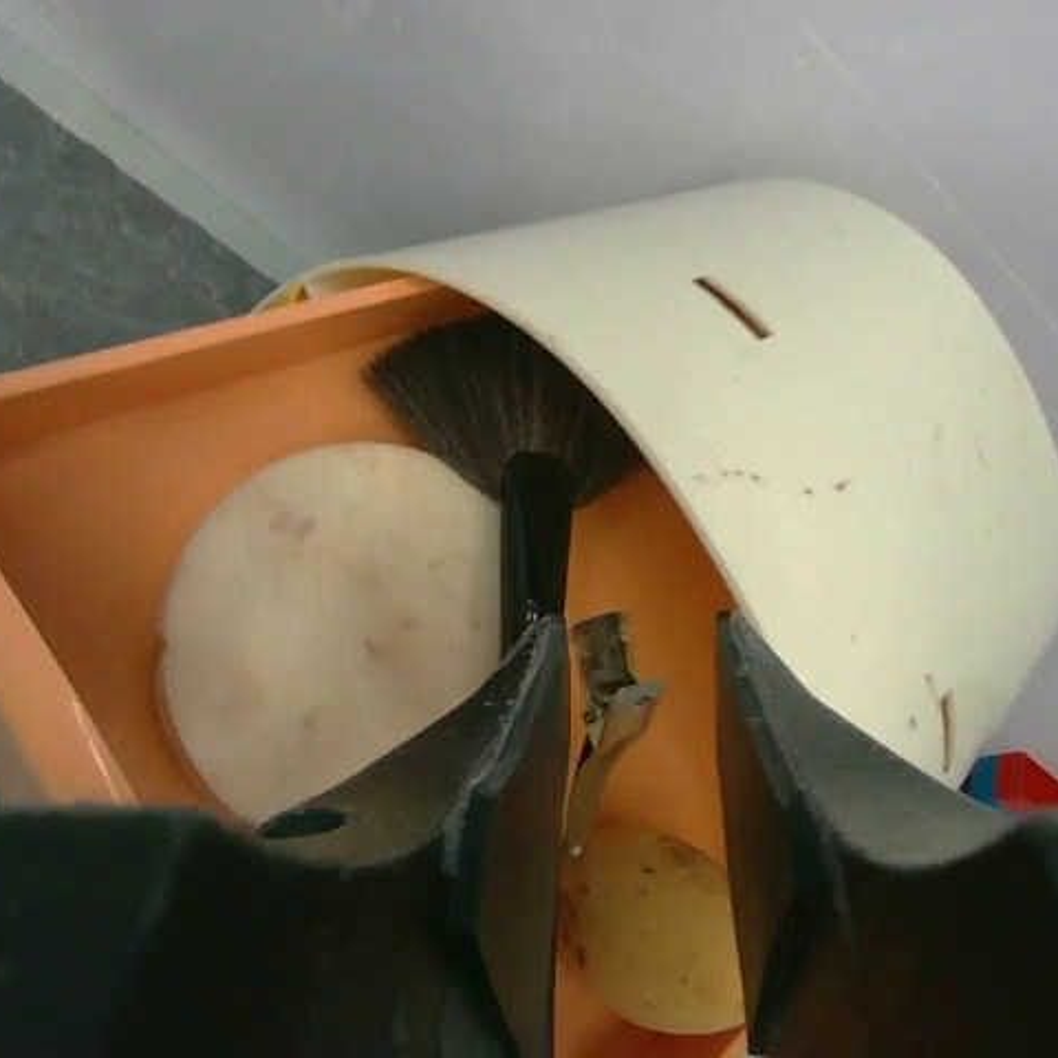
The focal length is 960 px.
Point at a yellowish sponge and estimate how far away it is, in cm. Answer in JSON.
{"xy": [660, 926], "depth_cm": 20.4}
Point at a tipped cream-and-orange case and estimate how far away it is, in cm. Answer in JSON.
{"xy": [825, 419], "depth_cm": 21.6}
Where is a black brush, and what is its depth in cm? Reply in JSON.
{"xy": [527, 474], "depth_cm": 22.0}
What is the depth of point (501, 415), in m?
0.222
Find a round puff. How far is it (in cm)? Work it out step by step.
Pixel: (318, 618)
Edge pixels: (168, 710), (493, 502)
Apparent size = √((493 − 168)² + (710 − 502)²) = 386 px
Actual size ≈ 7.9 cm
Depth = focal length × actual size ÷ apparent size = 960 × 7.9 ÷ 386 = 19.6 cm
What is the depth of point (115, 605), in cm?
17.6
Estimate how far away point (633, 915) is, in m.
0.206
